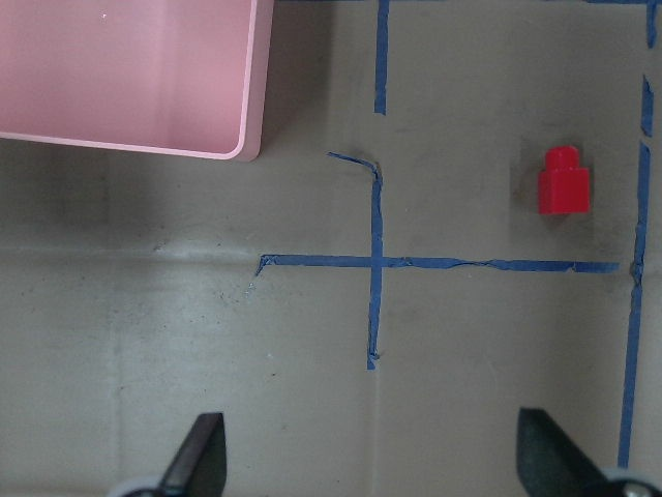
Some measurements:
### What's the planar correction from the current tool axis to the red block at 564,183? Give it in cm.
18.1 centimeters to the right and 8.5 centimeters up

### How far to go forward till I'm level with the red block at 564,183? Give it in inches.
10.0 inches

